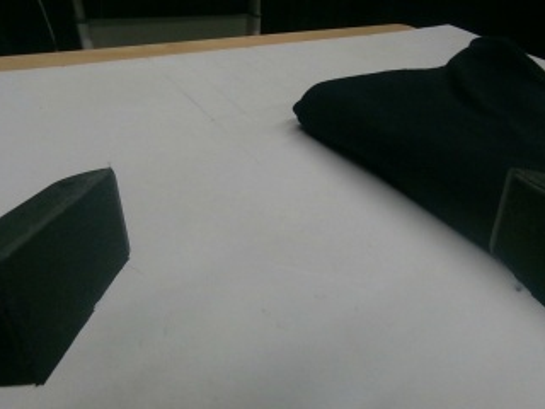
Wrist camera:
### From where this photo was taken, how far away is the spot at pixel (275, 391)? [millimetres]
approx. 136 mm

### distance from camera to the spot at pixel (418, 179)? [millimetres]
approx. 230 mm

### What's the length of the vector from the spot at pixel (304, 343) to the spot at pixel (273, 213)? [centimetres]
approx. 8.1 cm

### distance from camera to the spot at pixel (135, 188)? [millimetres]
approx. 219 mm

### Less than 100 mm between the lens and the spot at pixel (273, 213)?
no

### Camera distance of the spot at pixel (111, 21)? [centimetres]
approx. 146.2 cm

